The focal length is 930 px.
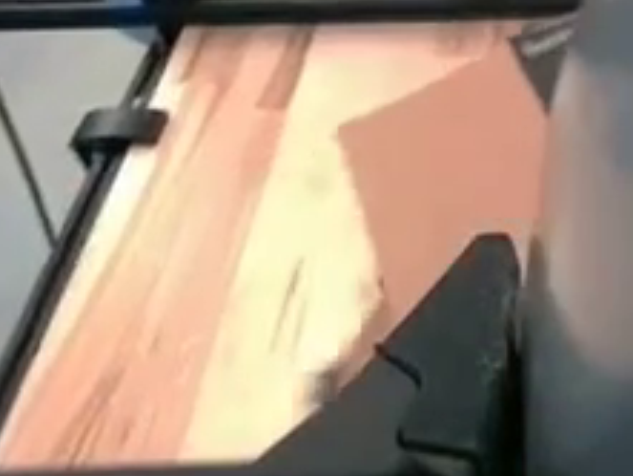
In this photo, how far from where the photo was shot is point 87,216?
59.1 cm

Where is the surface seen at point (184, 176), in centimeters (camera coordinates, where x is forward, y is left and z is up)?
(58.9, 7.6, 3.9)

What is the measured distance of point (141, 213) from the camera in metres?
0.581

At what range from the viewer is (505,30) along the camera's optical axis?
597mm

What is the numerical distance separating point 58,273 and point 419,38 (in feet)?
0.860

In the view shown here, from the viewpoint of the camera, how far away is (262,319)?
1.682 feet

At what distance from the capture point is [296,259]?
53.1 cm

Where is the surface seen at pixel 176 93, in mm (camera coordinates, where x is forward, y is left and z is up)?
(636, 89, 97)

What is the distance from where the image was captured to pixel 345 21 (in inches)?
25.08

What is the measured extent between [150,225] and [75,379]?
0.322ft

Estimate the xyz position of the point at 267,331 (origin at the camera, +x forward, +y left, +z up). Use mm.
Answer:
(508, 22, -47)

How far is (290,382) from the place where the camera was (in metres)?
0.486

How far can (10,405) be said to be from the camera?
524 mm

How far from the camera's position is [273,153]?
583 mm
